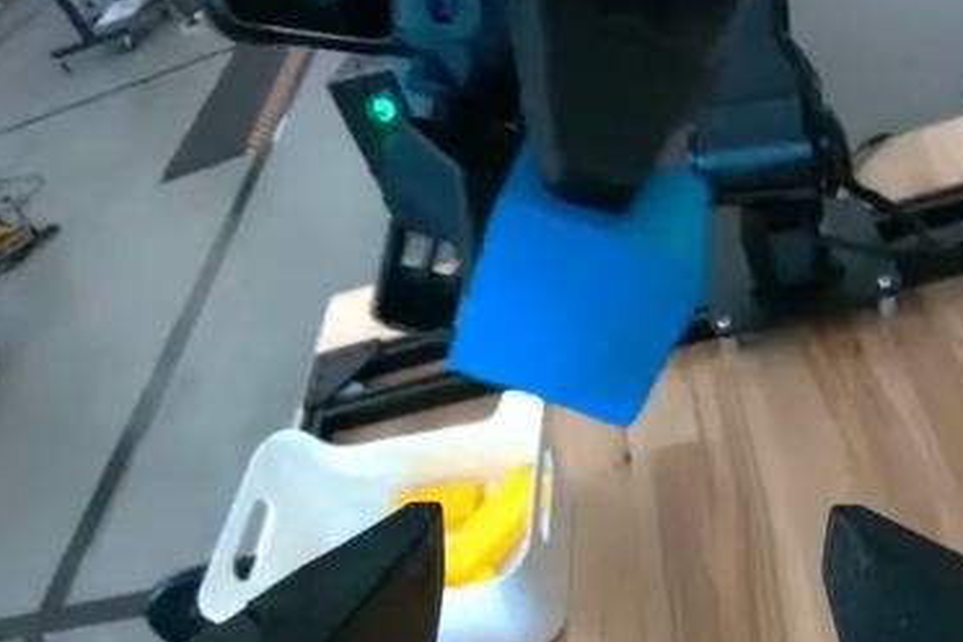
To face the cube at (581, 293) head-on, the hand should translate 0.4 in to the left and 1.1 in up.
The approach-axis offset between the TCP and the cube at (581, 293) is 1.0 in.
